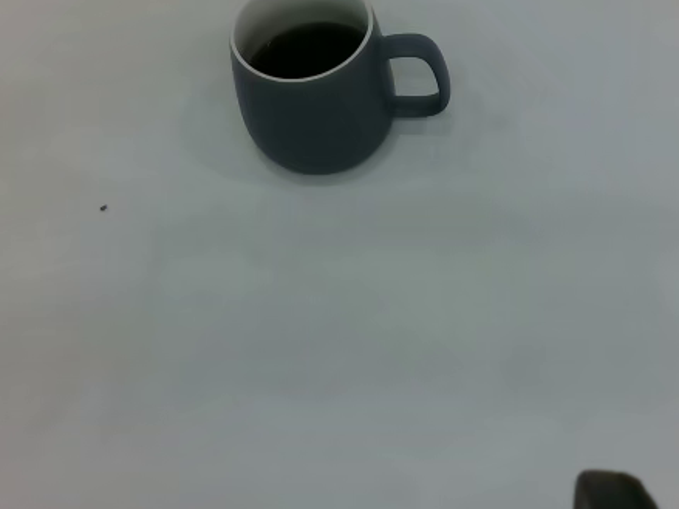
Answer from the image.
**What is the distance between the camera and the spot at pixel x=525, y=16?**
62.7 cm.

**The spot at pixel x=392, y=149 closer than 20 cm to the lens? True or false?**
False.

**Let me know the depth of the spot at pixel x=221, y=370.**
51.9 cm.

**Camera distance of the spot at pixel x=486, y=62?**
61.0 cm.

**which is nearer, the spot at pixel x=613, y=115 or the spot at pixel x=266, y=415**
The spot at pixel x=266, y=415.

